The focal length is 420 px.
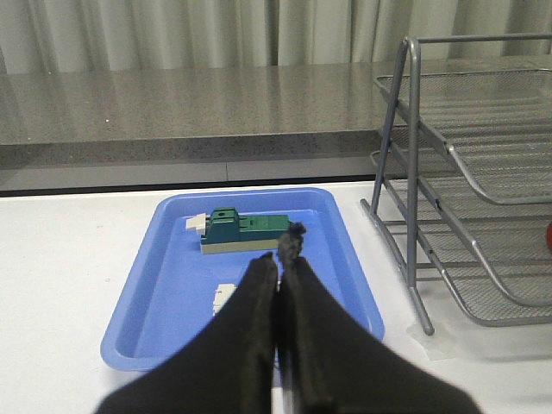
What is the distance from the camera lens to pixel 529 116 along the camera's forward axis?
0.54 m

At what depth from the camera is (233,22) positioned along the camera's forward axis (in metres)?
1.23

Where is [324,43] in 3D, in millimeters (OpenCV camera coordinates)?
(139, -419, 1233)

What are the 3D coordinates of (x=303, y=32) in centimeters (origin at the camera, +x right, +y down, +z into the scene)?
(7.7, -45.5, 124.3)

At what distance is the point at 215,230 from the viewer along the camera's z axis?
0.54m

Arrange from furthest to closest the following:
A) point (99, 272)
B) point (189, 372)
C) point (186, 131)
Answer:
point (186, 131), point (99, 272), point (189, 372)

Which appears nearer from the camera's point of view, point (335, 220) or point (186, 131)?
point (335, 220)

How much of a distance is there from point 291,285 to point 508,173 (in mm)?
396

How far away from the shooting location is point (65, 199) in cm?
71.6

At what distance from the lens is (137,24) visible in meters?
1.23

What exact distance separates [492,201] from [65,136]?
0.66 metres

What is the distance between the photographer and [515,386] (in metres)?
0.37

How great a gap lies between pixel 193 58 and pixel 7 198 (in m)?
0.71

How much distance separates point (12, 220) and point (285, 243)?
2.195 ft

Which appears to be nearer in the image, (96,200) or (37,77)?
(96,200)

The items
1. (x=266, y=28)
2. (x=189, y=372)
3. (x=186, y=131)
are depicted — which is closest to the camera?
(x=189, y=372)

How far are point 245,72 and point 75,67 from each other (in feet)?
1.64

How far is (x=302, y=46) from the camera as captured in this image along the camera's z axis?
49.60 inches

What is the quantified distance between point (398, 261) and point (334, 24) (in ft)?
2.93

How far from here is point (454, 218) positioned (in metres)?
0.38

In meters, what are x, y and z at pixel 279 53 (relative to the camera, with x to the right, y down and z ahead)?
(0.006, -0.393, 1.244)

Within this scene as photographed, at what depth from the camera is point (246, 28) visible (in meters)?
1.22

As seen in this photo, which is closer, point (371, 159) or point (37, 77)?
point (371, 159)
